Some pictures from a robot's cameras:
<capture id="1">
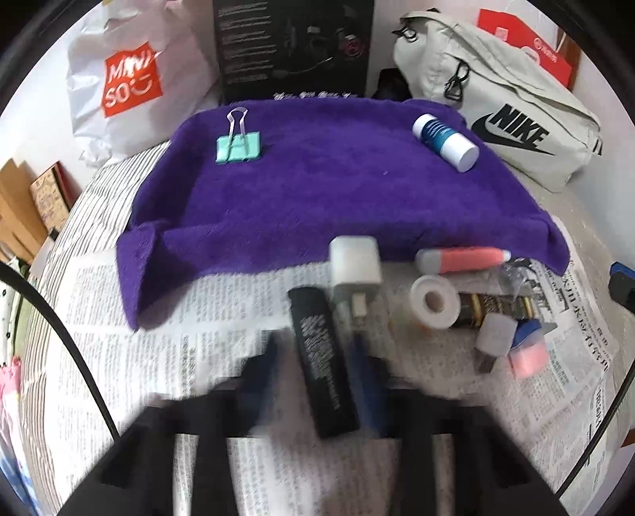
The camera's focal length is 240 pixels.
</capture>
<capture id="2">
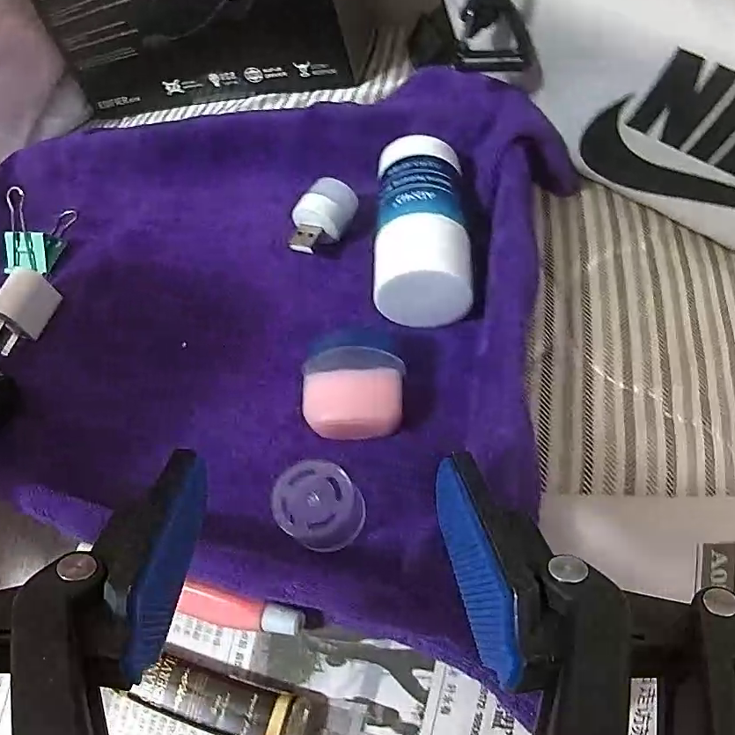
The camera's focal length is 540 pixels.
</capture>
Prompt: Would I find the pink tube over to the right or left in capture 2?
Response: left

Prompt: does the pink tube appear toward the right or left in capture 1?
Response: right

